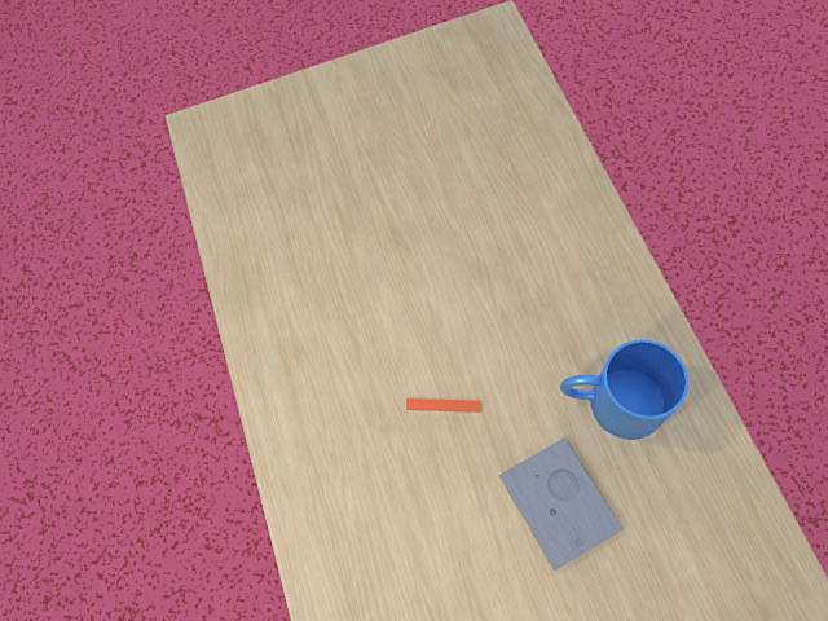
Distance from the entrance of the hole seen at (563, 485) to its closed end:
0.8 centimetres
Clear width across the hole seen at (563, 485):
3.2 centimetres
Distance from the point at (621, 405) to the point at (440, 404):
19.3 centimetres
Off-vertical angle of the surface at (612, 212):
90°
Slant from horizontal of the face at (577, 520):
0°
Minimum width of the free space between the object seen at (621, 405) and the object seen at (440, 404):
8.8 centimetres
